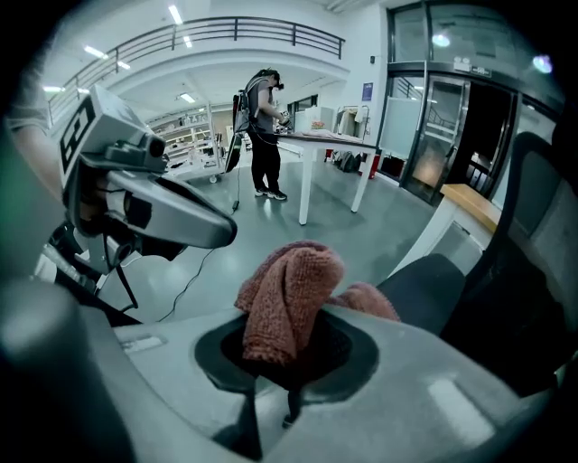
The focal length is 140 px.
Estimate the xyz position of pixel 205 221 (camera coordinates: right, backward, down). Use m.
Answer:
(-0.054, -0.079, -0.008)

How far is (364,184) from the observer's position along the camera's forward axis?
4.154 feet

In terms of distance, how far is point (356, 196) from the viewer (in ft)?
4.522

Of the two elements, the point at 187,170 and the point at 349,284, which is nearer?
the point at 349,284

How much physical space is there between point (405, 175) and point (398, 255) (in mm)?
2256

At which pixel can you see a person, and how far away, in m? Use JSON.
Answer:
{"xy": [265, 136], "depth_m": 1.173}

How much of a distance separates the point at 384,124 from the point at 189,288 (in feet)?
13.458

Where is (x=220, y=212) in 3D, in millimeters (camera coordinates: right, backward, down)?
(-55, -101, -17)

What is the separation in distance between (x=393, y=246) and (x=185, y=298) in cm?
168.8

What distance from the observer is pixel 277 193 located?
1.649 meters

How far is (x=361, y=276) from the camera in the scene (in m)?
0.866

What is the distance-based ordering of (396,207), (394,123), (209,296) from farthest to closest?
(394,123) > (396,207) > (209,296)

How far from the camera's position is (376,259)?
0.979 m

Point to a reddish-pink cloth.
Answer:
(292,304)

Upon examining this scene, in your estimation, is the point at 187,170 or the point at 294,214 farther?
the point at 187,170

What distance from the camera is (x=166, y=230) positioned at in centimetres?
7.0

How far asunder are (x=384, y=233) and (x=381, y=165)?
2.506m

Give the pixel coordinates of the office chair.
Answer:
(532, 263)

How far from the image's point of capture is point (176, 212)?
0.225 ft

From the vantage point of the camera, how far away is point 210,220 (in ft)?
0.267
